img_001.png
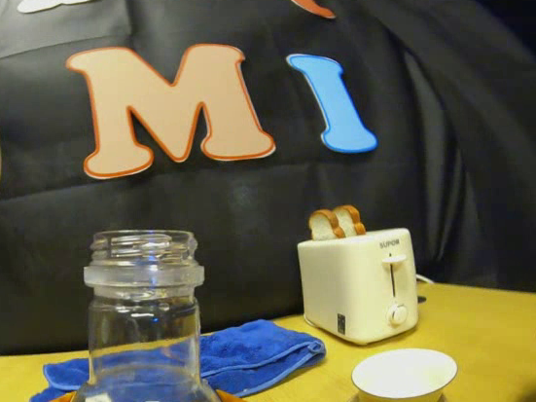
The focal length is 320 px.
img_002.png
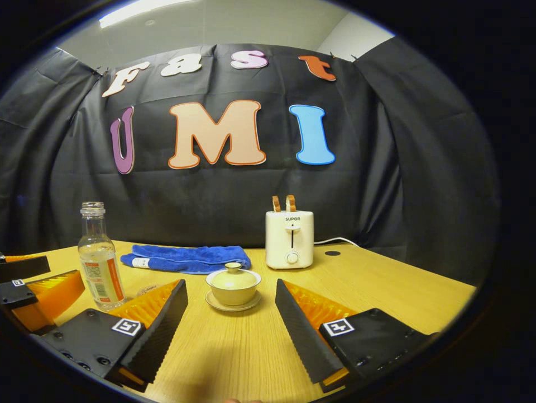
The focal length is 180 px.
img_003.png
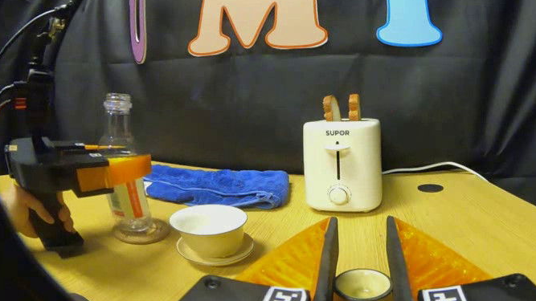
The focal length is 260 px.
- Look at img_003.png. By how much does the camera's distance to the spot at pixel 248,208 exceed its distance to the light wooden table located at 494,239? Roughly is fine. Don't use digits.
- twenty-four centimetres
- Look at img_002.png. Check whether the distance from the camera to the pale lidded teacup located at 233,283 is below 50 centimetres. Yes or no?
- yes
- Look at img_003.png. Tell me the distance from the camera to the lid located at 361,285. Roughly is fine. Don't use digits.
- ten centimetres
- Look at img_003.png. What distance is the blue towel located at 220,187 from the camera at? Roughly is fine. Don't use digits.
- fifty centimetres
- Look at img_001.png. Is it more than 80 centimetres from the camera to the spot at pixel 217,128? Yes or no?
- no
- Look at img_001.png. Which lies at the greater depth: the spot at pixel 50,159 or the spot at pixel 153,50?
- the spot at pixel 153,50
